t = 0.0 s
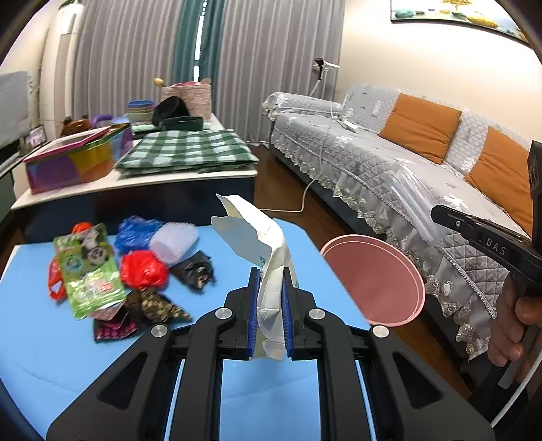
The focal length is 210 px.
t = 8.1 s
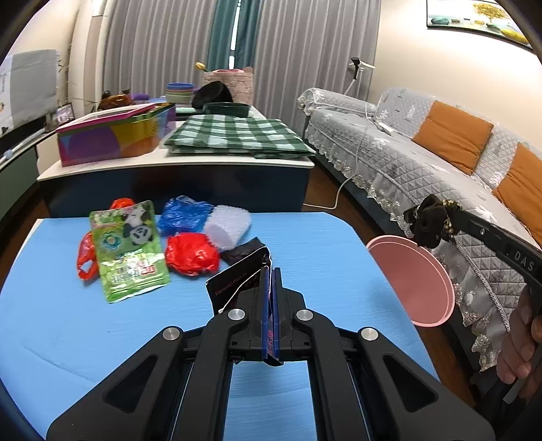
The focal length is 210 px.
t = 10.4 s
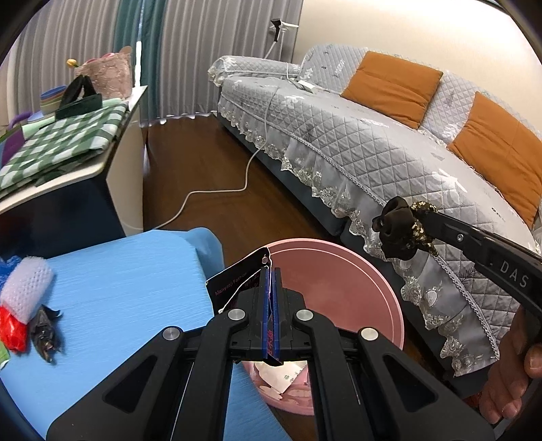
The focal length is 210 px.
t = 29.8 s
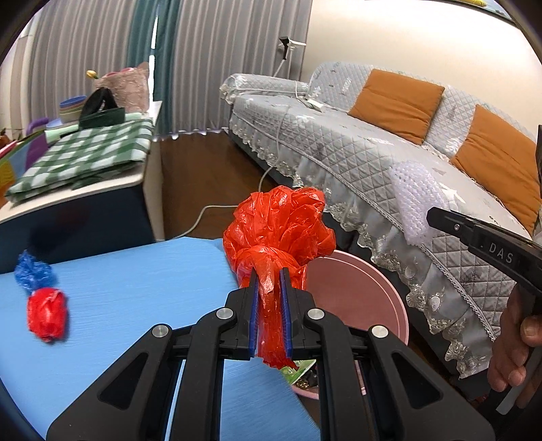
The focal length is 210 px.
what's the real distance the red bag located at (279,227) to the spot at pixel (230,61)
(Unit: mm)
Looks like 2114 millimeters.
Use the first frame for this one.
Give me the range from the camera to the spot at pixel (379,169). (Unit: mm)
Depth: 687 millimeters.
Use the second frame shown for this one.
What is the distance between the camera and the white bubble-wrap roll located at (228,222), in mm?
It's about 278 millimeters away.
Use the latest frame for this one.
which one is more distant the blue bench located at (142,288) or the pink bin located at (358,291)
The pink bin is deeper.
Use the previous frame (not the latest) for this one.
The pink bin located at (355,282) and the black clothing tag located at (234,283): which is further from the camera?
The pink bin is more distant.
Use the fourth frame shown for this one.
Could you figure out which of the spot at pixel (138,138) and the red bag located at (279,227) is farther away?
Probably the spot at pixel (138,138).
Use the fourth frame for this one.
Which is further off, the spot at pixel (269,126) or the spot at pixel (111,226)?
The spot at pixel (269,126), by depth.
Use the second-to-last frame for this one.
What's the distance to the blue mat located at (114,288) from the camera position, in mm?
Somewhere near 169 millimeters.
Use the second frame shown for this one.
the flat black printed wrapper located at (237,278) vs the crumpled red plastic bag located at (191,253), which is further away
The crumpled red plastic bag sits farther back.
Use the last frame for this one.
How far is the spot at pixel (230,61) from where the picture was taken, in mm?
Roughly 1553 millimeters from the viewpoint.
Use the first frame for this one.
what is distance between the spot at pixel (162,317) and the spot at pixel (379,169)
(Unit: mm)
I get 779 millimeters.
